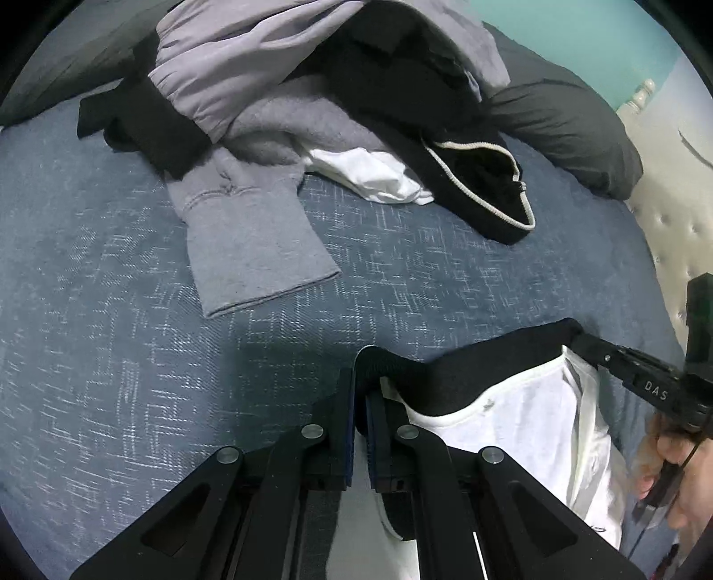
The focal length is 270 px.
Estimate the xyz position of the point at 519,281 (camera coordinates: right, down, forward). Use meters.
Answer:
(0.155, -0.020, 0.226)

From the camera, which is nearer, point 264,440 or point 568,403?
point 264,440

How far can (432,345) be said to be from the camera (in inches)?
6.48

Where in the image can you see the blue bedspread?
[89, 277]

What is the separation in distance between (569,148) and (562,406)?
1.958 ft

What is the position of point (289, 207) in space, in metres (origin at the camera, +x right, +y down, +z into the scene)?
(-0.043, -0.061, 0.168)

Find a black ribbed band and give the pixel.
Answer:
(468, 370)

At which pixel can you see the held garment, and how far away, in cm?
(512, 428), 14.6 cm

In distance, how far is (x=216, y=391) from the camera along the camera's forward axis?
0.369 ft

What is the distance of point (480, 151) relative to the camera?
0.217 metres

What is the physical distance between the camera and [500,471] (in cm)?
5.4

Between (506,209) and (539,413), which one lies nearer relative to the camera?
(539,413)

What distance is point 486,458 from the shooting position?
61 millimetres

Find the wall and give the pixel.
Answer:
[592, 31]

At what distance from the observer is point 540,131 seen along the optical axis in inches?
15.36

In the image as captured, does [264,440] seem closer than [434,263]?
Yes

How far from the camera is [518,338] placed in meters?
0.179

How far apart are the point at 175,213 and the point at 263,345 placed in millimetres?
107

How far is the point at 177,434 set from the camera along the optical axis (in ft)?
0.318

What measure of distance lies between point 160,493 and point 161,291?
0.344 feet

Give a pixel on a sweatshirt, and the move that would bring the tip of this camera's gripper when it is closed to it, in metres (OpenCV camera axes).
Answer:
[250,241], offset (-0.061, -0.070, 0.018)

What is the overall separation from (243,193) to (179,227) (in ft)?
0.154

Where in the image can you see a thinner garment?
[250,53]
